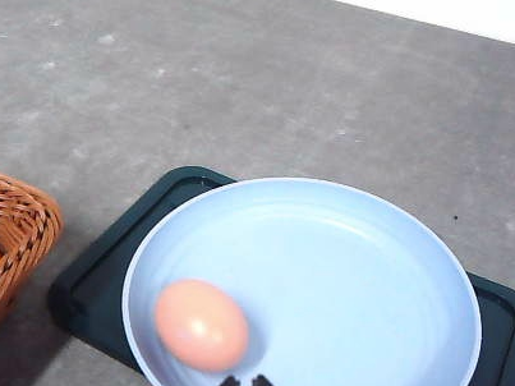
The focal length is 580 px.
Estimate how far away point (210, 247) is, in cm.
37.0
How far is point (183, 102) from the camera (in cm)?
50.5
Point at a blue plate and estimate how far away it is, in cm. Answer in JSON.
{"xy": [358, 303], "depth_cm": 35.0}
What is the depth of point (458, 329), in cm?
32.3
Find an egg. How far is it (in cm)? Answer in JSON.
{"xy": [202, 329], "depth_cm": 29.0}
